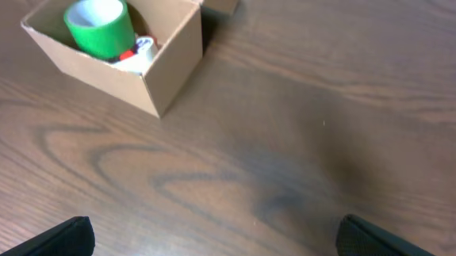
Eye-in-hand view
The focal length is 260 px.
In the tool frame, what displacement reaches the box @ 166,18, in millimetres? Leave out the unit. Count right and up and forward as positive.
-76, 80, 374

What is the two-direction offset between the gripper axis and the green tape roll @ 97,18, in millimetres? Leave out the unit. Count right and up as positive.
-173, 80

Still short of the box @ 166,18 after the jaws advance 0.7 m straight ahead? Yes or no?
No

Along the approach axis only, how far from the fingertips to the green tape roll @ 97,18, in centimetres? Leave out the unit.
34.3

